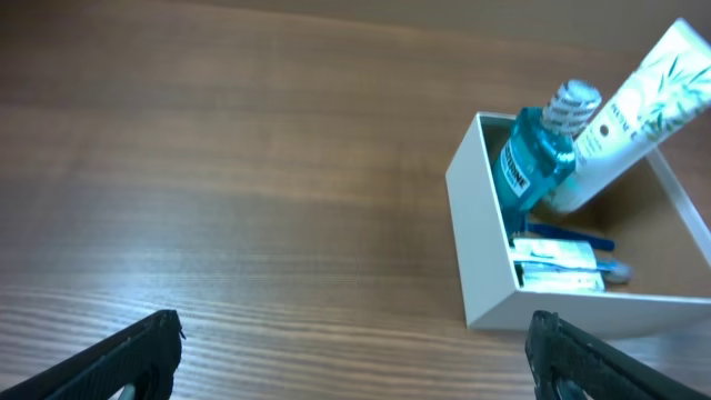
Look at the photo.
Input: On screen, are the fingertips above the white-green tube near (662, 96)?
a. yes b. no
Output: b
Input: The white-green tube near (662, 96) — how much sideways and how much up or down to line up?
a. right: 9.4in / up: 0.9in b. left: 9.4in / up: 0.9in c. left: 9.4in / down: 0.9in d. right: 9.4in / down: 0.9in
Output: a
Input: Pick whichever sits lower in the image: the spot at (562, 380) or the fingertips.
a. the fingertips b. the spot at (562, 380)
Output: b
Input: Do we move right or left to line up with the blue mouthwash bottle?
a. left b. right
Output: b
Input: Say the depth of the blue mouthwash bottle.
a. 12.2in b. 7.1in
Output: a
